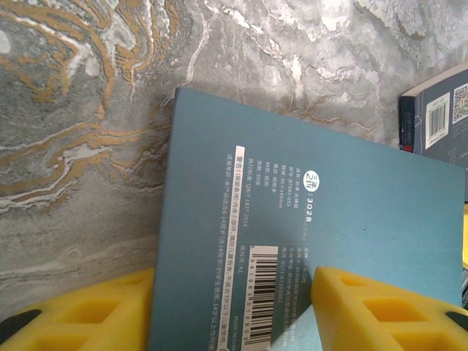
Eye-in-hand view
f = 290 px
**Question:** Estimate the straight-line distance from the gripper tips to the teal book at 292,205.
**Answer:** 30 mm

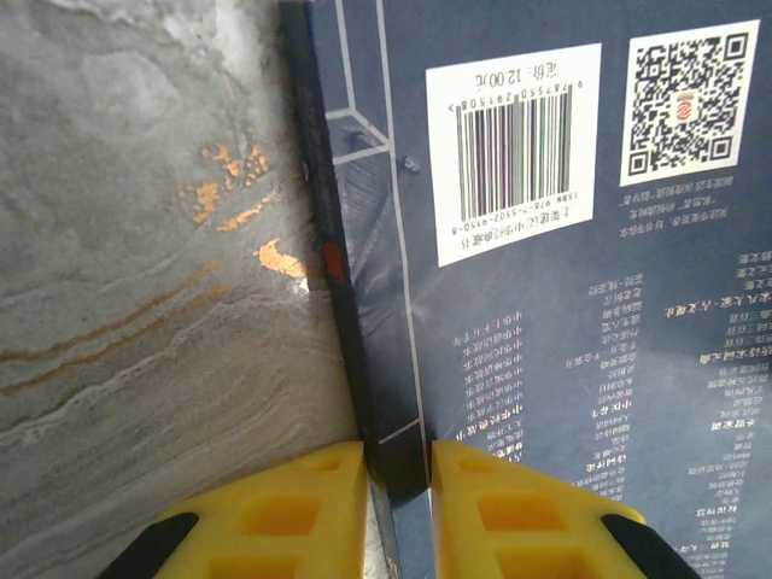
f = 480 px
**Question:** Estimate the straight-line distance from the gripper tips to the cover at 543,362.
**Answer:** 35 mm

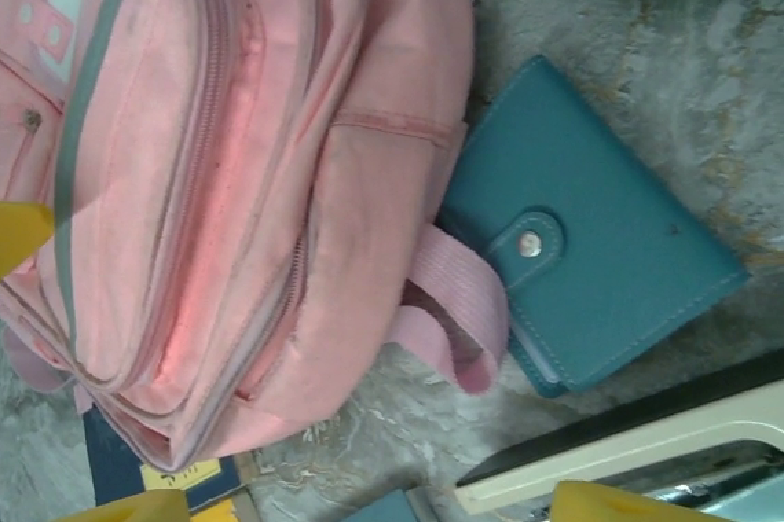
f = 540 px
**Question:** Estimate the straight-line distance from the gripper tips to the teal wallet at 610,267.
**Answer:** 130 mm

